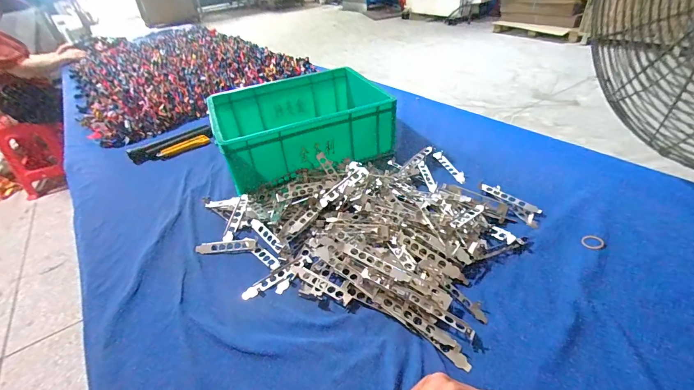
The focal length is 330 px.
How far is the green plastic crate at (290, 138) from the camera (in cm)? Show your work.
Opposite edges: (217, 146), (396, 100)
True size: about 47.3 cm
Size in pixels = sqrt((396 - 217)^2 + (146 - 100)^2) = 185 px
Distance from the camera = focal length * true size / size in pixels = 330 * 47.3 / 185 = 84.4 cm
